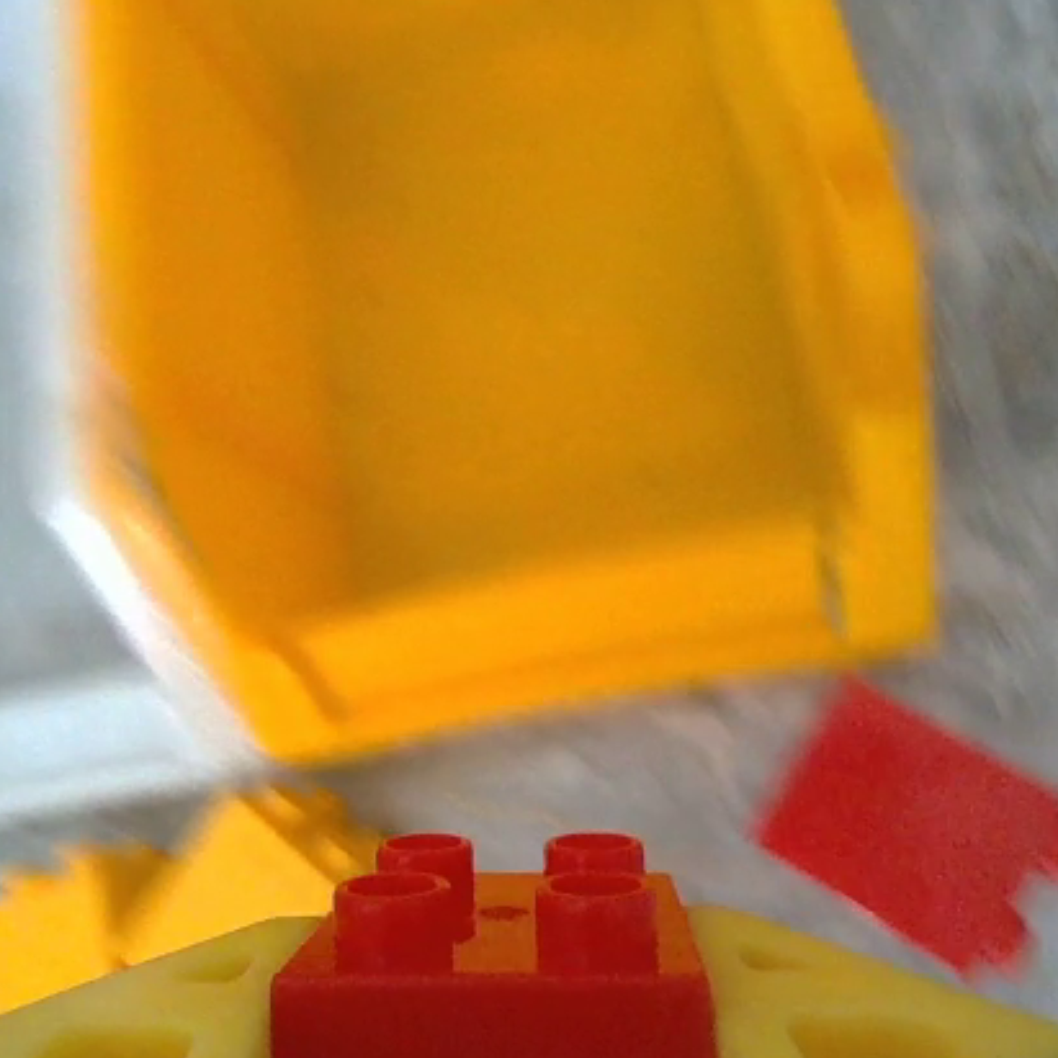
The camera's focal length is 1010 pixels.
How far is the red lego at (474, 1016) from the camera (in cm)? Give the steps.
Real span ≈ 3.1 cm
Endpoints: (271, 1016), (714, 1016)
Span in the image = 714 - 271 = 443 px
Depth = focal length * real span / span in the image = 1010 * 3.1 / 443 = 7.1 cm
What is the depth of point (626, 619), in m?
0.166
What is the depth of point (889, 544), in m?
0.150
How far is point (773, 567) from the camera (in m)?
0.157
